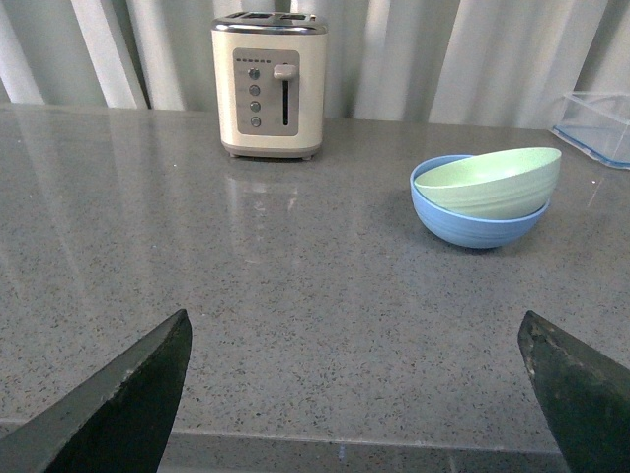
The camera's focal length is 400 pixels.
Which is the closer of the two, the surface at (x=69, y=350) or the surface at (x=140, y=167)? the surface at (x=69, y=350)
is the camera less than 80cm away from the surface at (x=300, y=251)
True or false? true
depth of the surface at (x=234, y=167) 57.4cm
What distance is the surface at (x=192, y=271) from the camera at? 35.9cm
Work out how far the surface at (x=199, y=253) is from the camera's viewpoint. 38.5cm
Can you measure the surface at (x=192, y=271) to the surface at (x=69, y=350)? 11.5cm
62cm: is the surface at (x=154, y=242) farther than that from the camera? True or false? false
